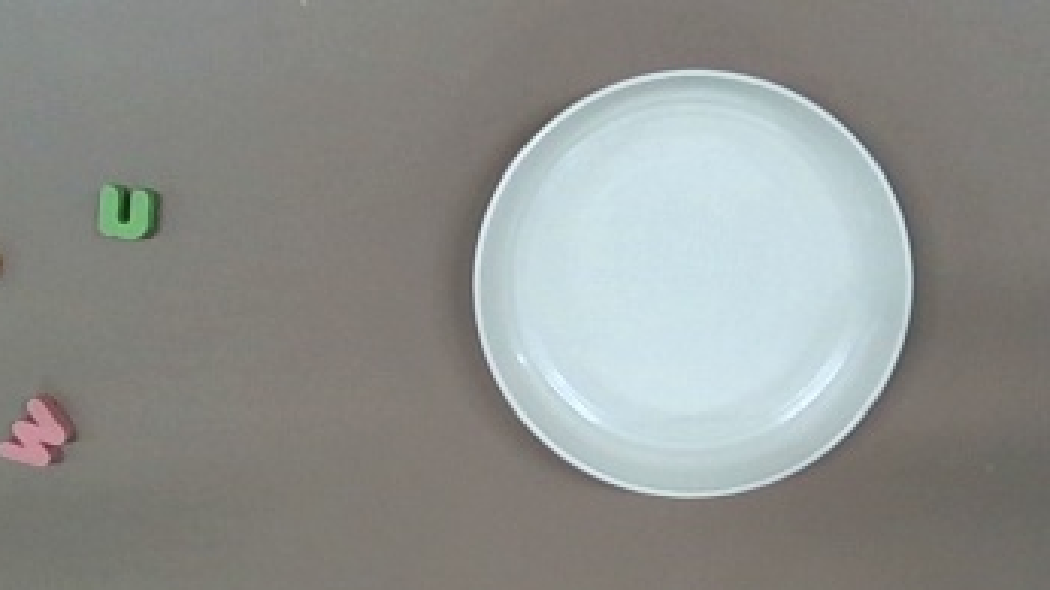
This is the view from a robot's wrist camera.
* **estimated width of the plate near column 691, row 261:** 19.8 cm.
